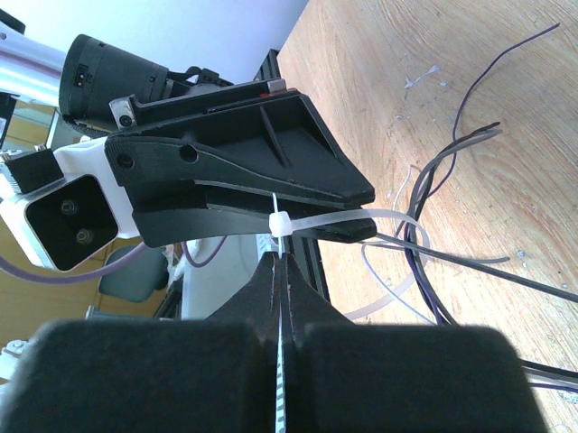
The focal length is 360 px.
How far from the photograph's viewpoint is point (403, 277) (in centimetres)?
30.0

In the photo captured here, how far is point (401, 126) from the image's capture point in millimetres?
349

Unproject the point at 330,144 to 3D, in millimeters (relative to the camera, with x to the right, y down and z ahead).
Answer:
(16, -31, 149)

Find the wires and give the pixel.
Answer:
(418, 271)

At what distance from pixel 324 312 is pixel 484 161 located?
0.233 metres

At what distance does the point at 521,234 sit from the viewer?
0.225 m

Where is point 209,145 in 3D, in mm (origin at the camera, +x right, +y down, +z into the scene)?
(-38, -34, 166)

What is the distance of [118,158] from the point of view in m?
0.162

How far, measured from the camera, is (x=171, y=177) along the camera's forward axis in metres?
0.161

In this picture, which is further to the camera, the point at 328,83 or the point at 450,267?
the point at 328,83

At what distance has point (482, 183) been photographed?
0.257 m

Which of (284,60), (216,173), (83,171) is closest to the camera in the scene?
(216,173)

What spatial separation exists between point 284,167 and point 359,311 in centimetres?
21.5

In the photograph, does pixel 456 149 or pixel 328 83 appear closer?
pixel 456 149

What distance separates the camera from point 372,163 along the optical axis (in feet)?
1.229

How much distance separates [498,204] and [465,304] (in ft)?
0.240

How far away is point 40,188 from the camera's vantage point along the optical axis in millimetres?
169

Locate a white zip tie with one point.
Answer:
[281,224]

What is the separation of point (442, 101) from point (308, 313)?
29.1 cm
